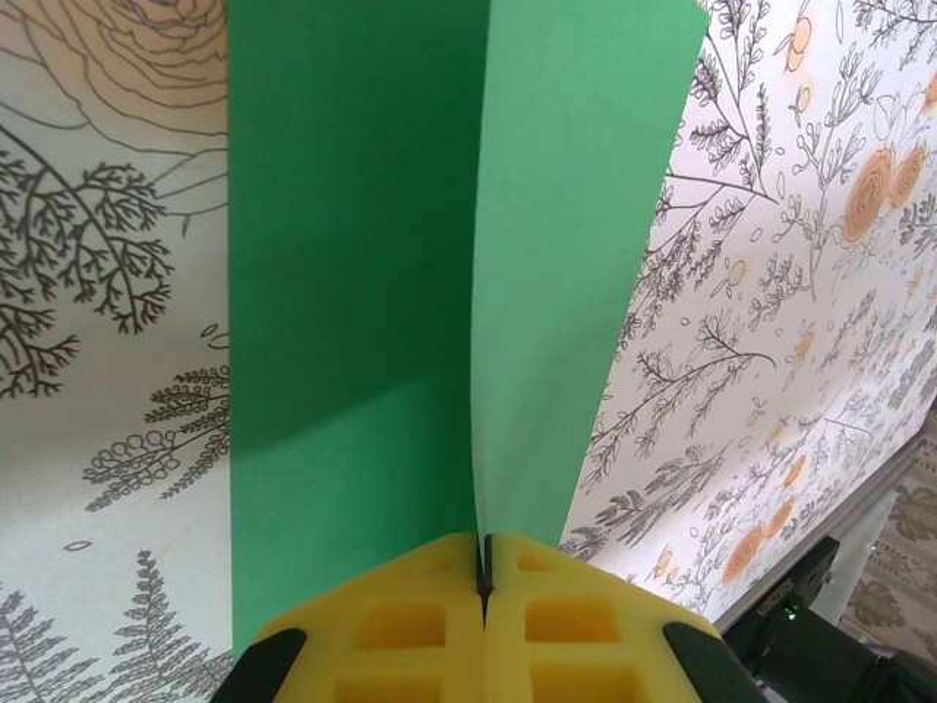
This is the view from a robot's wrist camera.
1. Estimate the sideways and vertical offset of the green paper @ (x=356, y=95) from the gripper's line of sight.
left 2.0 centimeters and up 6.9 centimeters
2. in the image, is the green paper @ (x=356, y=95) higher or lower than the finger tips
higher
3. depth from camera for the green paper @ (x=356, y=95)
around 8.7 centimeters
